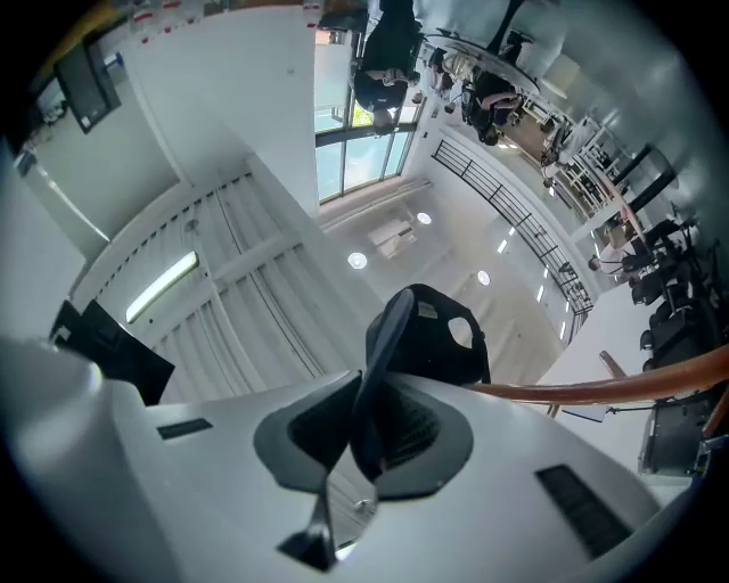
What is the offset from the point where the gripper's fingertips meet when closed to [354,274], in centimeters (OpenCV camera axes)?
(-9.3, -17.3, 155.7)

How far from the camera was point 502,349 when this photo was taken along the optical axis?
549.7 centimetres

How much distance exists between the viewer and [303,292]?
1752 mm

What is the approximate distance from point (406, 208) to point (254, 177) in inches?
202.02

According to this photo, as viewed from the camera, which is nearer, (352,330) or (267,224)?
(352,330)

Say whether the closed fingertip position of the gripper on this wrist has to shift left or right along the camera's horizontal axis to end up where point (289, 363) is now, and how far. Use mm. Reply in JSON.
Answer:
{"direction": "left", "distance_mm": 698}

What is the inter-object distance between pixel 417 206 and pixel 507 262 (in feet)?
13.073

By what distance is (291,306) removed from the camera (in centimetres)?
167.0

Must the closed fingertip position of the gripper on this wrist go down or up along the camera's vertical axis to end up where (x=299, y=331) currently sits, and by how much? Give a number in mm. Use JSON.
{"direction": "down", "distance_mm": 383}

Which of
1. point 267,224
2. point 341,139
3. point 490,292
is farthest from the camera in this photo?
point 490,292

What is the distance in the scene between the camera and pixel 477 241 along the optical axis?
18.770 ft

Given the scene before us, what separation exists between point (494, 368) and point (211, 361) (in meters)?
7.833

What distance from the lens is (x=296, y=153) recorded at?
268.4 centimetres

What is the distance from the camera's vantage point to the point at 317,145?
2979 millimetres

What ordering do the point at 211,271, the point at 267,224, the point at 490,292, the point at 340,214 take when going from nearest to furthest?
the point at 211,271 < the point at 267,224 < the point at 340,214 < the point at 490,292

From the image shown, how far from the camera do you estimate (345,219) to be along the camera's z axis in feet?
15.858

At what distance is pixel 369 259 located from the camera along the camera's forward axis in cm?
516.1

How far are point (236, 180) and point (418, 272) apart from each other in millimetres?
5291

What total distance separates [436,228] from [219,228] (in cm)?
640.5

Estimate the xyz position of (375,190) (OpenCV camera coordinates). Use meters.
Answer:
(0.333, -3.139, 5.162)

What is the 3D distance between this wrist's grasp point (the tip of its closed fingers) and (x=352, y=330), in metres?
1.623

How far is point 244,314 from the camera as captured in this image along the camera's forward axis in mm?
1552

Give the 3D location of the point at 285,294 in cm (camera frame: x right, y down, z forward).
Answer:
(-83.5, 7.4, 170.9)

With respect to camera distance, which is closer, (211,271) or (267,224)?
(211,271)

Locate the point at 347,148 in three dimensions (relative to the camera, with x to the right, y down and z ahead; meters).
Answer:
(-0.426, -3.466, 3.610)

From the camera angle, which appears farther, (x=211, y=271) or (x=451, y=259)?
(x=451, y=259)

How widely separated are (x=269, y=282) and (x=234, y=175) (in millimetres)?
2294
